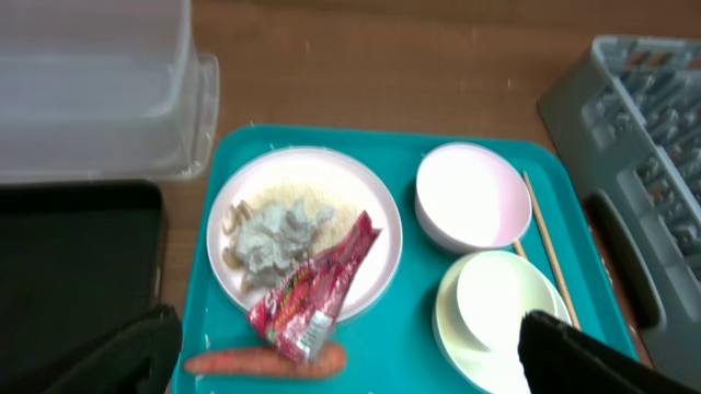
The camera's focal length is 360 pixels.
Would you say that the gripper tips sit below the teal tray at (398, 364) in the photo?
no
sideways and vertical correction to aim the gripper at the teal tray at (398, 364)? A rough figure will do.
right: 41 mm, down: 199 mm
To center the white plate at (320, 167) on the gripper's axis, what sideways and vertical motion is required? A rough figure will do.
left: 34 mm, down: 68 mm
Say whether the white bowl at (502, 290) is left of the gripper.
no
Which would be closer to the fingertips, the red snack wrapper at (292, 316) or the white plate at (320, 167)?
the red snack wrapper
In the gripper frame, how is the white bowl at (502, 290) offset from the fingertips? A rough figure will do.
right: 113 mm, down: 107 mm, forward: 138 mm
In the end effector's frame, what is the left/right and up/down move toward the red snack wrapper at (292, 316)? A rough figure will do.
left: 47 mm, down: 140 mm
